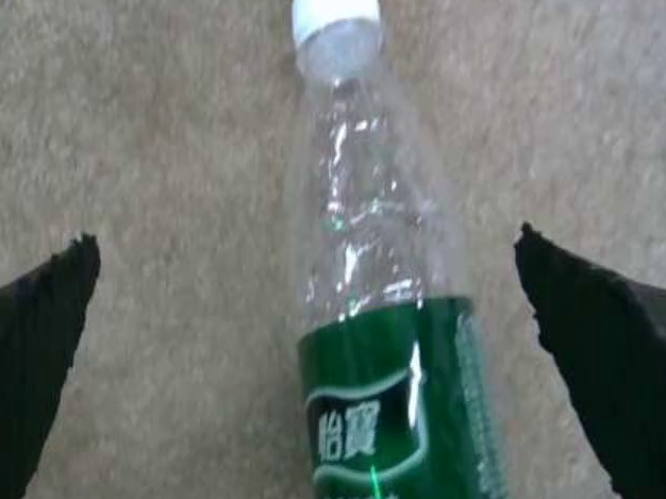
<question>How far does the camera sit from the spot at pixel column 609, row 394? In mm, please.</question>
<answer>About 102mm.</answer>
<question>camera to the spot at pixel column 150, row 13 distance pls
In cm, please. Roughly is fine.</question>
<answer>About 21cm.</answer>
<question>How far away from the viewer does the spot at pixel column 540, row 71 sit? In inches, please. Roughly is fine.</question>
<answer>It's roughly 8in from the lens.</answer>
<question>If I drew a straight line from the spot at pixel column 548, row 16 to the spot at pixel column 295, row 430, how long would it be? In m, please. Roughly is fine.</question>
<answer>Close to 0.15m.</answer>
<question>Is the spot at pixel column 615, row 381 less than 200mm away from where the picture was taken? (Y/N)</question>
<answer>Y.</answer>
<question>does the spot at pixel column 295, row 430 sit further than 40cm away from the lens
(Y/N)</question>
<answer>N.</answer>
